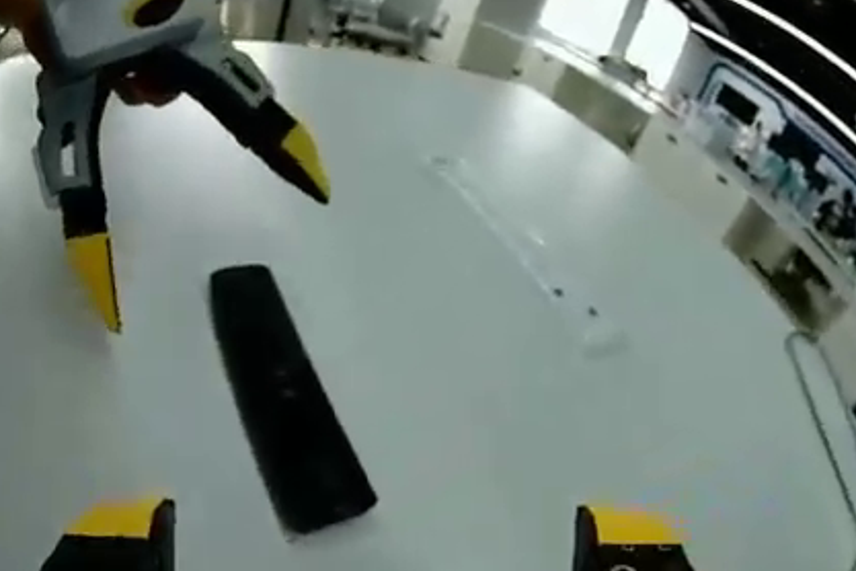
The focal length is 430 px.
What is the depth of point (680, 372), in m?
0.30
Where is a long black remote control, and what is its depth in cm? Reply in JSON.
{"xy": [315, 477], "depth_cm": 16.8}
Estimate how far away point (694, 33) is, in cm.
357.6
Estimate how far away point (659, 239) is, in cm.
48.9
